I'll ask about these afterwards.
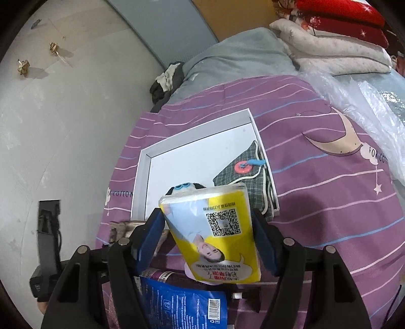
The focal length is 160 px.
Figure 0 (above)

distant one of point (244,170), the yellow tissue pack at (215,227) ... Point (244,170).
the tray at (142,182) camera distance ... 32.8 centimeters.
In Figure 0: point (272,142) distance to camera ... 24.7 centimeters.
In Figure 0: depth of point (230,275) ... 10.5 centimeters.
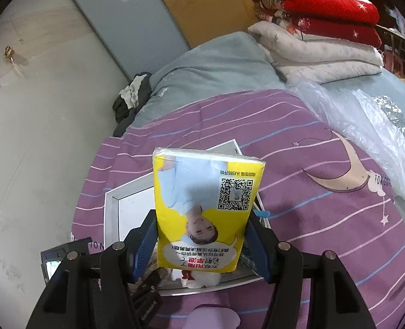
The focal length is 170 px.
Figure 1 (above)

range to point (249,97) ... 35.8 centimeters.
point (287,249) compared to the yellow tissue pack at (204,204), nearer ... Point (287,249).
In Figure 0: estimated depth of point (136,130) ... 48.8 centimeters.
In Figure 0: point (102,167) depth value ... 50.3 centimeters.
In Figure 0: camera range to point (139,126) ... 49.5 centimeters.
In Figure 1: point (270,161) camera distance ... 23.4 centimeters.
